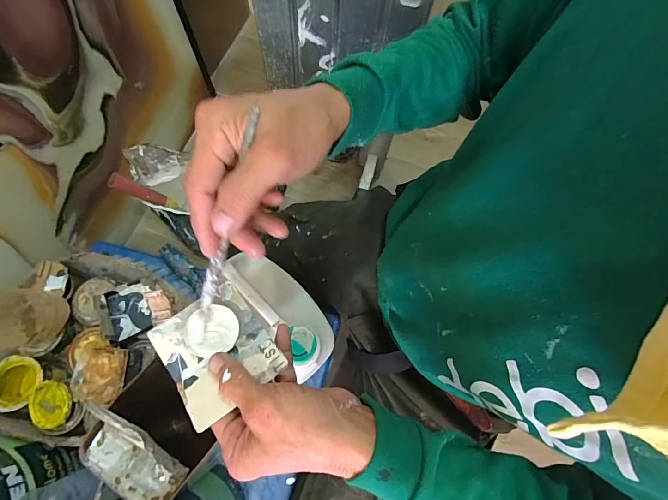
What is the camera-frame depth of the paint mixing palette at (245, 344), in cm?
29.4
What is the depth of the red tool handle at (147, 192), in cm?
63.9
